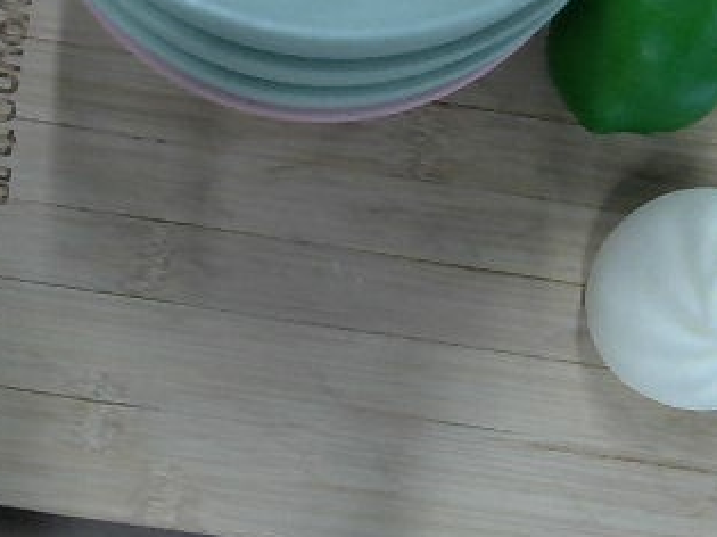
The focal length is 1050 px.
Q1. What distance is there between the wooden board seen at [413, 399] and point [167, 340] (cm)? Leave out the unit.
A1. 7.2

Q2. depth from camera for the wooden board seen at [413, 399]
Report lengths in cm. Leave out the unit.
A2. 30.2

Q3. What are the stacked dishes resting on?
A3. They are resting on a wooden board.

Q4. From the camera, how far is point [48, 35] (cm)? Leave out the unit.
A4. 29.2

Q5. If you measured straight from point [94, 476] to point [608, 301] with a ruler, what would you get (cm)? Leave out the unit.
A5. 15.1

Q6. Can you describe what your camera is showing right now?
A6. I see a light wooden surface with stacked round dishes at the top, a shiny green object in the top right corner, and a white, pleated bun-like object at the right edge.

